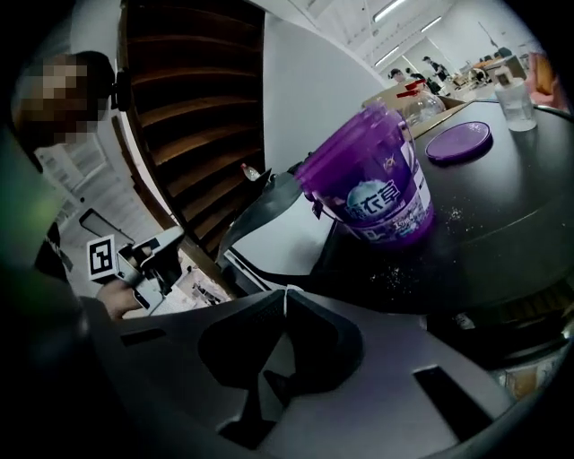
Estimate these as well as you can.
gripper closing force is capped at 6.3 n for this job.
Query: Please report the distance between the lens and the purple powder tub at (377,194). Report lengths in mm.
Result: It's 120 mm away.
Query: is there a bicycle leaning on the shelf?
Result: no, there's no bicycle.
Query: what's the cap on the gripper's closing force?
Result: the closing force is capped at 6.3 n.
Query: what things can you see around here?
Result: there's a tub with its lid off, a round lid, a clear bottle, a dark table, a wooden shelf and a few people.
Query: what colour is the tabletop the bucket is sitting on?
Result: the tabletop is black.
